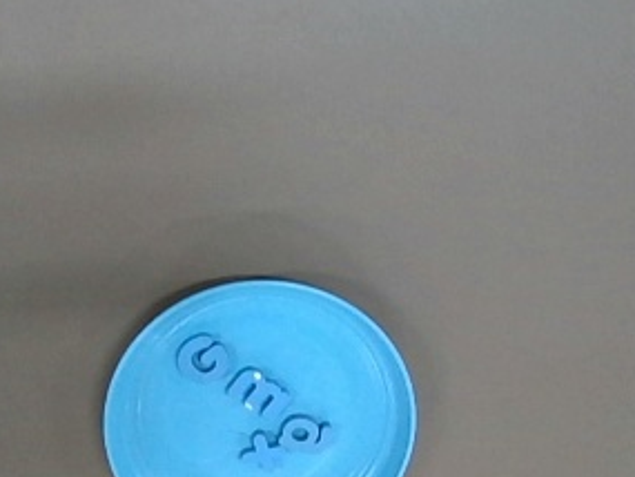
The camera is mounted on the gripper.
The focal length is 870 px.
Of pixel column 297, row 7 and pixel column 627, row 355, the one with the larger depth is pixel column 627, row 355.
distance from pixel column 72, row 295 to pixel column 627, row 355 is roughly 364 mm
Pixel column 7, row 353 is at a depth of 535 mm.
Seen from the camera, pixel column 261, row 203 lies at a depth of 528 mm.
